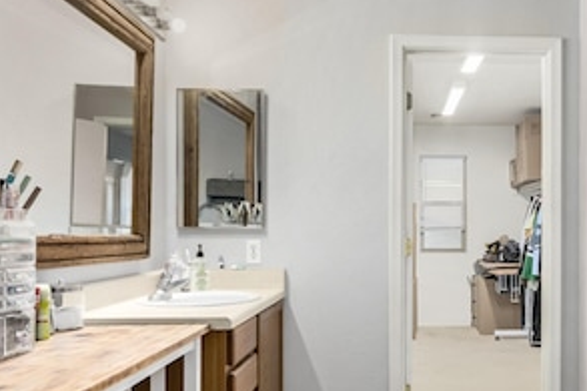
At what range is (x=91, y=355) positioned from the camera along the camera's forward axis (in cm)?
168

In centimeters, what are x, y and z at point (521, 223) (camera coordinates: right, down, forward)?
(266, 32, 696)

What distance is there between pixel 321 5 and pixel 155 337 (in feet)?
6.05

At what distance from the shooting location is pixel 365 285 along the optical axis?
118 inches

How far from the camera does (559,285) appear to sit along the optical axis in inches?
110

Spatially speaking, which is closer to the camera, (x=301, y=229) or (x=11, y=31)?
(x=11, y=31)

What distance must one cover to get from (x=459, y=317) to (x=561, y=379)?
432 centimetres

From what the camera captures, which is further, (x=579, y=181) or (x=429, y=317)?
(x=429, y=317)

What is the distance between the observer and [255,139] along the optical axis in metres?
3.09

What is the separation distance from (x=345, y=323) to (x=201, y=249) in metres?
0.76

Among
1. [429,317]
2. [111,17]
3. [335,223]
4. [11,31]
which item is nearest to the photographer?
[11,31]

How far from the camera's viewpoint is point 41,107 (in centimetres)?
213

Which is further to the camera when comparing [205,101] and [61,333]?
[205,101]

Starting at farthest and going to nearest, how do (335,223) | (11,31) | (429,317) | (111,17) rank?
(429,317), (335,223), (111,17), (11,31)

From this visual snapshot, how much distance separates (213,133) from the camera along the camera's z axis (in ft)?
10.2

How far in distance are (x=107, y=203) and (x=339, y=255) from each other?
104cm

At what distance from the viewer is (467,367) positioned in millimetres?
5007

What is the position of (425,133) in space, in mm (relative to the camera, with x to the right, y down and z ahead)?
(1552, -723, 7191)

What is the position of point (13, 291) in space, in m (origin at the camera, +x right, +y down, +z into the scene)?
(-0.66, 0.24, 1.70)

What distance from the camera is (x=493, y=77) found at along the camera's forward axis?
16.0 feet

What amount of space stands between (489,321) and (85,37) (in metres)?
5.25

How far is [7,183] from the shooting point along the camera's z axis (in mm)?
1797

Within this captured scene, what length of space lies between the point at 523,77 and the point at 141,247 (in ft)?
11.2
